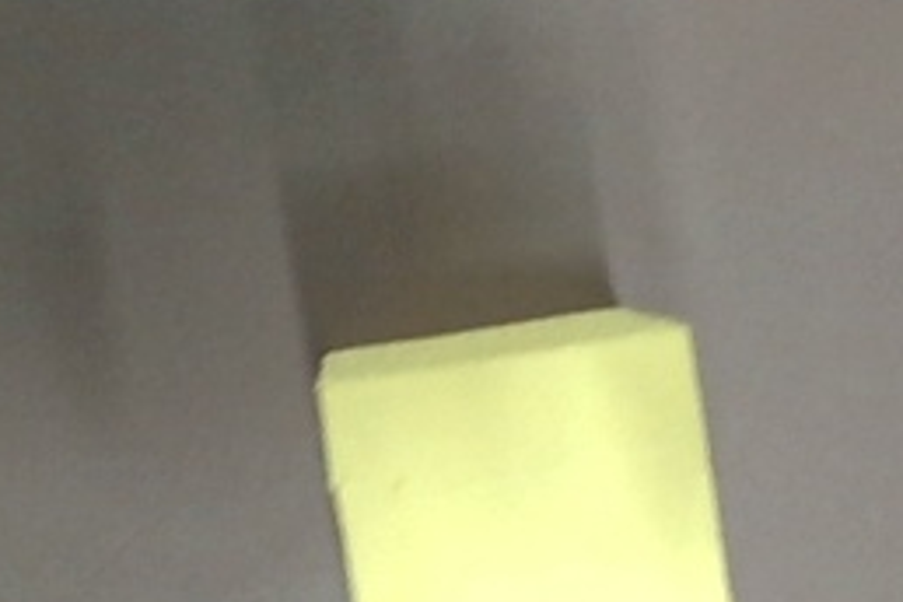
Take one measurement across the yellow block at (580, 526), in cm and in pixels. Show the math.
True span ≈ 6.0 cm
Opposite edges: (348, 565), (714, 504)
Span in pixels = √((714 − 348)² + (565 − 504)²) = 371 px
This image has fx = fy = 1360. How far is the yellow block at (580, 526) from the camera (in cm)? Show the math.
Depth = focal length × true span / span in pixels = 1360 × 6.0 / 371 = 22.0 cm
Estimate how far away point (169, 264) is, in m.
0.25
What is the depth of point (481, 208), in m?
0.26
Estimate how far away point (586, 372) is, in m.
0.22
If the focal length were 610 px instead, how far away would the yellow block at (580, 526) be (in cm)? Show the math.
Depth = focal length × true span / span in pixels = 610 × 6.0 / 371 = 9.9 cm
